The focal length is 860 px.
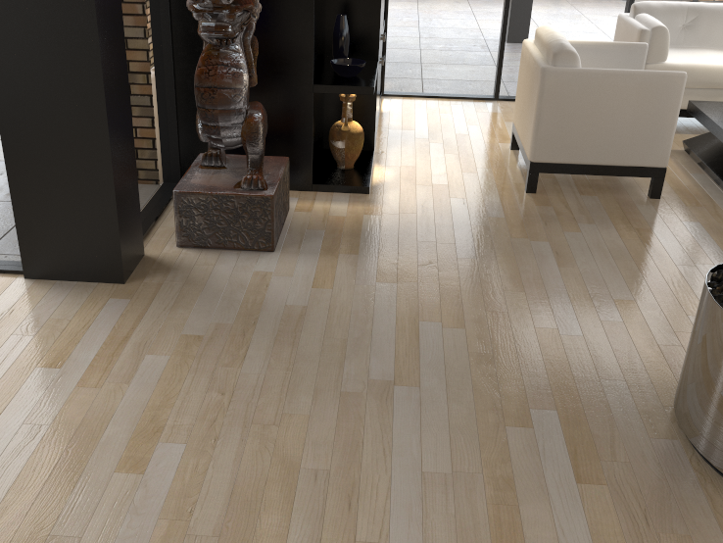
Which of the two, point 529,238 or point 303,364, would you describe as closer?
point 303,364

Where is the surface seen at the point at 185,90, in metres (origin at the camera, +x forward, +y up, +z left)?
(5.13, 1.05, 1.03)

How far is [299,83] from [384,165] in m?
1.01

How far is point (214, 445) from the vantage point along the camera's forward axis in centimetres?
290

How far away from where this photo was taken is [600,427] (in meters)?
3.10

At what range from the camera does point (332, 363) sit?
11.3 ft

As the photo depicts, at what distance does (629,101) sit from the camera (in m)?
5.20

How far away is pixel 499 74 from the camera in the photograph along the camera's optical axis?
7580mm

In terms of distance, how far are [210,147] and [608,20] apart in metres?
4.11

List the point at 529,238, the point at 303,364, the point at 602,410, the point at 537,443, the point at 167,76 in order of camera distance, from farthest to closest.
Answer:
the point at 167,76 → the point at 529,238 → the point at 303,364 → the point at 602,410 → the point at 537,443

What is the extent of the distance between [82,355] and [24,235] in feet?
2.82

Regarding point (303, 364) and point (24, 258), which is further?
point (24, 258)

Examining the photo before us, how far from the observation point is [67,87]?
3.69 m

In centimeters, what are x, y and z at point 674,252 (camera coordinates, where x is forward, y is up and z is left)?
(465, 9, -164)

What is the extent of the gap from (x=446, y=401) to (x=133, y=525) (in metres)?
1.26

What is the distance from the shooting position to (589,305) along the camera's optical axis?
4028 millimetres

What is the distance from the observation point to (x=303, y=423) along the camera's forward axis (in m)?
3.04

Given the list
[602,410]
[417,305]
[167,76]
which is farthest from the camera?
[167,76]

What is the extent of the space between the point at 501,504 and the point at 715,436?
761 millimetres

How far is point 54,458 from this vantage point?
2.80 metres

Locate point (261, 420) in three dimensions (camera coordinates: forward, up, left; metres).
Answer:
(3.05, -0.53, 0.36)

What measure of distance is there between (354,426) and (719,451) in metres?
1.21

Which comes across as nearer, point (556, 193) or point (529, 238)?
point (529, 238)
